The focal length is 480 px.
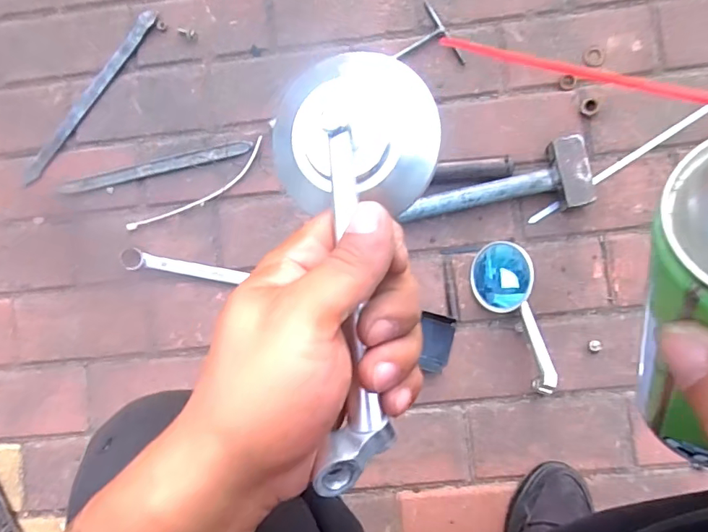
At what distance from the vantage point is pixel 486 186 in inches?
23.70

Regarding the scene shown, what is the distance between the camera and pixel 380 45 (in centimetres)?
64.7

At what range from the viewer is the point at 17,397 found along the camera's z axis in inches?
25.70

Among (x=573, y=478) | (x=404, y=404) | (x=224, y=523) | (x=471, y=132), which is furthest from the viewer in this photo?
(x=471, y=132)

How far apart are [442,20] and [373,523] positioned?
66.8 cm

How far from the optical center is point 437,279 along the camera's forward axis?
629 mm

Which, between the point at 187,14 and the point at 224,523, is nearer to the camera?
the point at 224,523

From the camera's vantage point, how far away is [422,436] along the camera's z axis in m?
0.610

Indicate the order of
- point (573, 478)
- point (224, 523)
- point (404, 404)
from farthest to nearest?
point (573, 478) → point (404, 404) → point (224, 523)

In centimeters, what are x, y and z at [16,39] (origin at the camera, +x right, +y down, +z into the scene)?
(-46.7, -31.4, 66.1)

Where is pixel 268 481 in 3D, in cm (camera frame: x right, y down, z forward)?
(-3.2, 7.9, 17.6)

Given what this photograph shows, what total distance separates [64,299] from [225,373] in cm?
59.7

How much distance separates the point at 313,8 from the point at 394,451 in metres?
0.609

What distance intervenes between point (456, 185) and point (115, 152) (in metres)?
0.470

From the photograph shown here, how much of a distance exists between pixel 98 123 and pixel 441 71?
18.94 inches

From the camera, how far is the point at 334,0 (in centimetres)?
66.2

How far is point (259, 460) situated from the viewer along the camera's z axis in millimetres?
159

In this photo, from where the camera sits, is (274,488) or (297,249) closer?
(274,488)

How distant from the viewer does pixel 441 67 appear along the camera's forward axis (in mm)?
643

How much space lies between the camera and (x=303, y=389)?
15.7 cm

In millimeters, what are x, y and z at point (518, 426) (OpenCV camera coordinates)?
(210, 204, 609)

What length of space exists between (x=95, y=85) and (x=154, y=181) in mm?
162

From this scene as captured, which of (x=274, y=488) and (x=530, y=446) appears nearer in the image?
(x=274, y=488)
